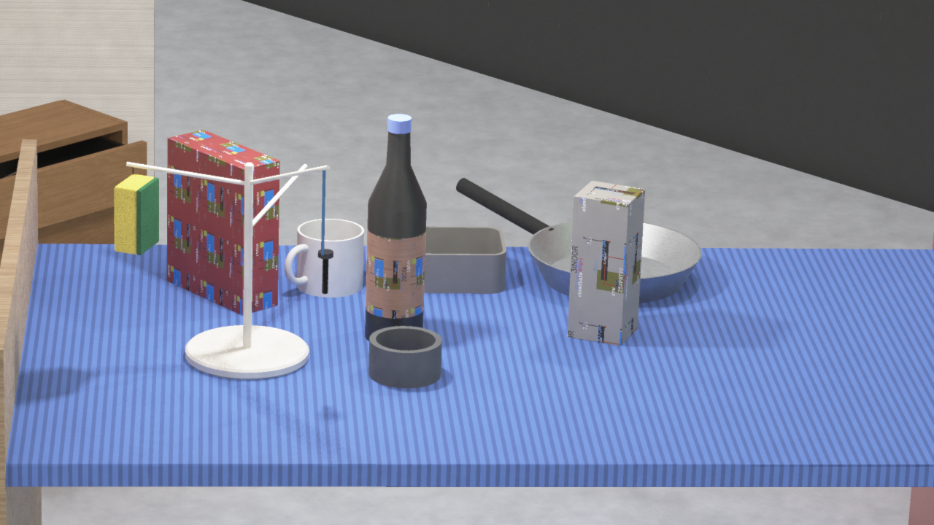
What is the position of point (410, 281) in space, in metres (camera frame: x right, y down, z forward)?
(-0.073, 0.024, 4.255)

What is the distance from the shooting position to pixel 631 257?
4292mm

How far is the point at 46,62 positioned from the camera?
630.8cm

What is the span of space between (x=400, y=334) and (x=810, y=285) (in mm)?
653

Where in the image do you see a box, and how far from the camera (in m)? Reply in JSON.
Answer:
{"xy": [220, 221], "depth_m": 4.359}

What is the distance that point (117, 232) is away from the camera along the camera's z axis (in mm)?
4093

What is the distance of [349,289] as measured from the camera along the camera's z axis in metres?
4.449

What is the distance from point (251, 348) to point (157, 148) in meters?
2.907

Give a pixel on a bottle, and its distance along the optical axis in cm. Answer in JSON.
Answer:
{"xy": [395, 238], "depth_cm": 422.9}

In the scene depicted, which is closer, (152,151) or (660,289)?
(660,289)

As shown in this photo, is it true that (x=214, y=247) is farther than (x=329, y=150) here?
No

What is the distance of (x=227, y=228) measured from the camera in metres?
4.351

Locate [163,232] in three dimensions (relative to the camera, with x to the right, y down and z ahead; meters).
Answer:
(-0.607, -0.061, 6.589)

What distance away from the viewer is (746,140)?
716.5 centimetres

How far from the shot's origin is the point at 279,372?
4169 mm

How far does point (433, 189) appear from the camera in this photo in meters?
6.891

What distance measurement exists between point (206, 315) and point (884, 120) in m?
2.828

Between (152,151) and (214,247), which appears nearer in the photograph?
(214,247)

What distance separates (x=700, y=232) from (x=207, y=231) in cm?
245.0
